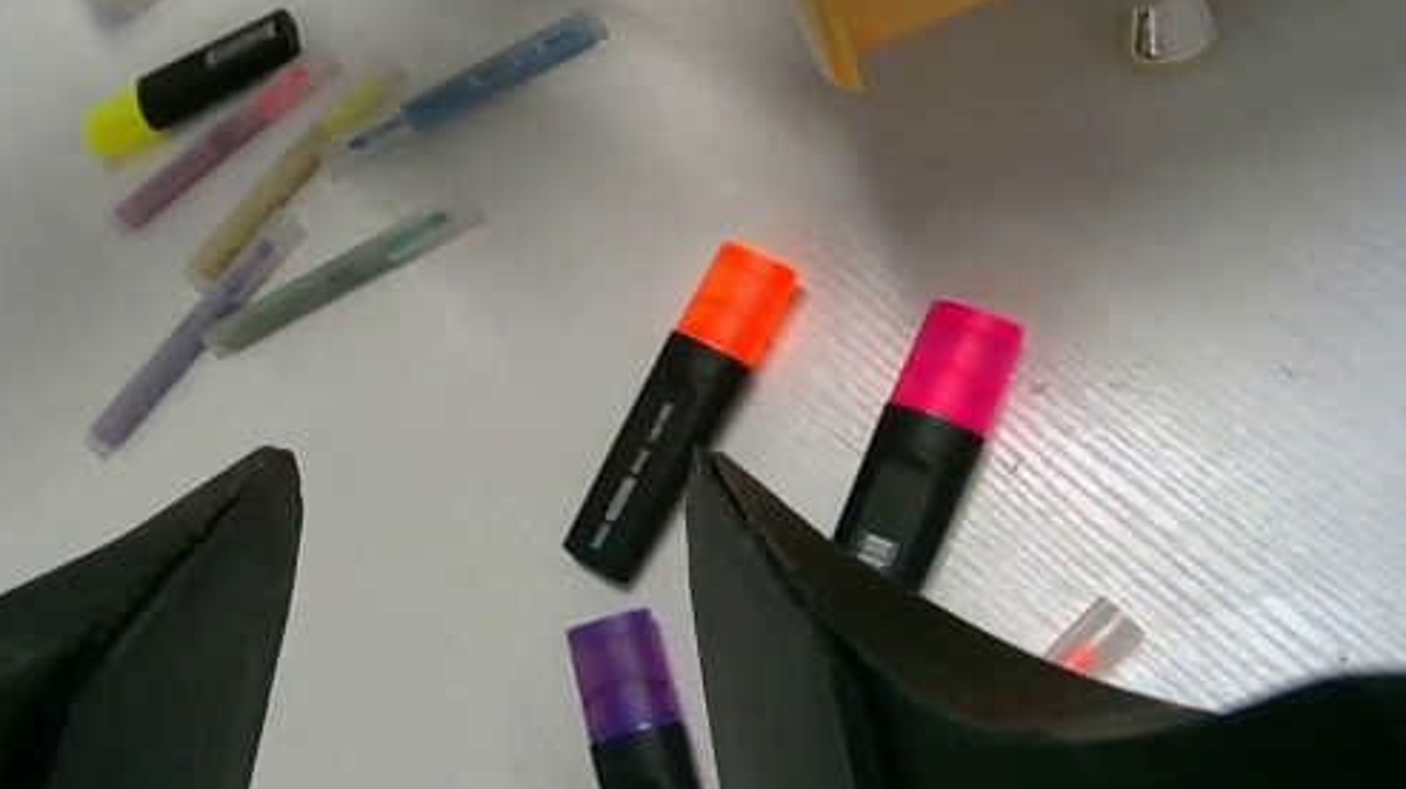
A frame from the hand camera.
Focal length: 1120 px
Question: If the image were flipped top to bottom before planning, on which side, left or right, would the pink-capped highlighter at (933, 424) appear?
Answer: Right.

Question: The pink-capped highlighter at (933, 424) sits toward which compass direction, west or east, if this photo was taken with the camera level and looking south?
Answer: West.

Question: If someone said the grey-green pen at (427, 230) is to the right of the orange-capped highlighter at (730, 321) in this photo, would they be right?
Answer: No.

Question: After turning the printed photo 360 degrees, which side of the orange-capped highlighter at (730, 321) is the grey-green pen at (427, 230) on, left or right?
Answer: Left.

